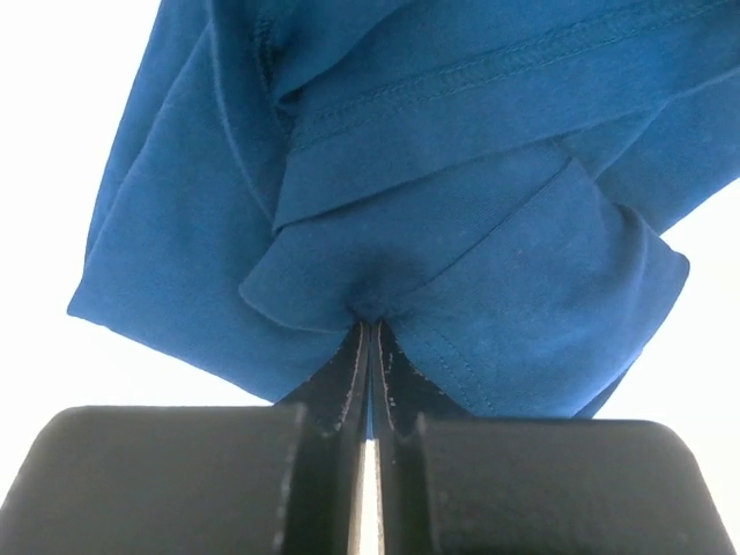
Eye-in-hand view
Q1. From this vantage point, how far off is the spot at (x=641, y=259), in cm? Return JSON.
A1. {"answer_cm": 14.1}

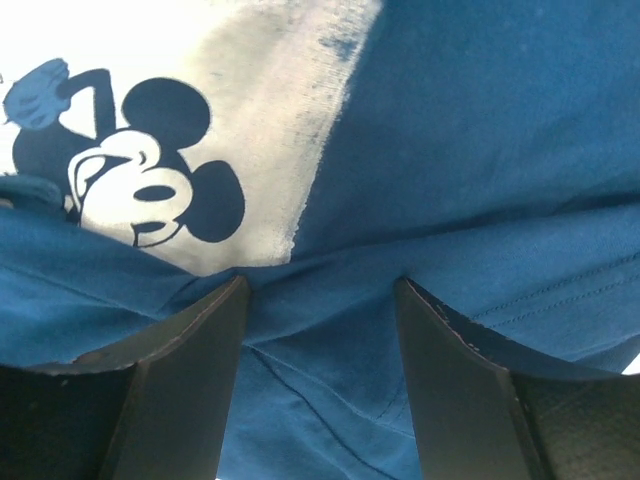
Q2. From this vantage point, how far off is the spot at (x=526, y=38), in cm? Return JSON.
A2. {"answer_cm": 12.7}

